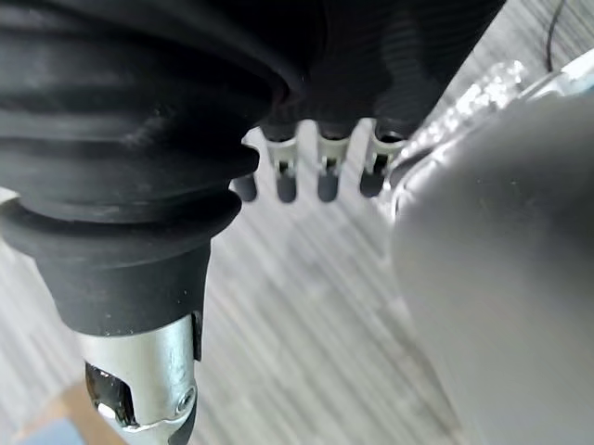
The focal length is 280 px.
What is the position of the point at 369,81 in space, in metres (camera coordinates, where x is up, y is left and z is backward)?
(0.042, -0.022, -0.077)

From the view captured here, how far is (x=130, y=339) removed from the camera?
61 mm

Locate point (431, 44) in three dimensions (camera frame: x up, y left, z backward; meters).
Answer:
(0.042, -0.031, -0.062)

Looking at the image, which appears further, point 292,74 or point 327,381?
point 327,381

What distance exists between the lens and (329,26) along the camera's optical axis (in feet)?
0.173

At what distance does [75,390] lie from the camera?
0.795 m

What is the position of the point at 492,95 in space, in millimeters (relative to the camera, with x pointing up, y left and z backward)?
(222, -324, -447)

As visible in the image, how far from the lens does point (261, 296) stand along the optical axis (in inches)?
27.01

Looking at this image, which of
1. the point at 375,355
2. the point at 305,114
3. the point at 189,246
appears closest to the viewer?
the point at 189,246

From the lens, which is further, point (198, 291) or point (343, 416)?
point (343, 416)

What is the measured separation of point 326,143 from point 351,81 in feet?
0.204

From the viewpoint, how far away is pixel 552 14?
1.392 ft

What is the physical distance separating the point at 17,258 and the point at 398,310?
115.4 centimetres

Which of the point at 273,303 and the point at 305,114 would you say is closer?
the point at 305,114

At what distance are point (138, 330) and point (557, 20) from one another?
0.681 metres

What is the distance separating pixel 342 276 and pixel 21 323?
3.453 ft

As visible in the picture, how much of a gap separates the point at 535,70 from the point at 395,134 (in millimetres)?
518

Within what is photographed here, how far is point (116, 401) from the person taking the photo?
65mm

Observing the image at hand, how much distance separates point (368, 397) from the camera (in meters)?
0.662

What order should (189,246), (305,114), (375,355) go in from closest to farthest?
(189,246) < (305,114) < (375,355)

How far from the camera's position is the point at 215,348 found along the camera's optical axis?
0.761 m

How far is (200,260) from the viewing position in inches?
2.83
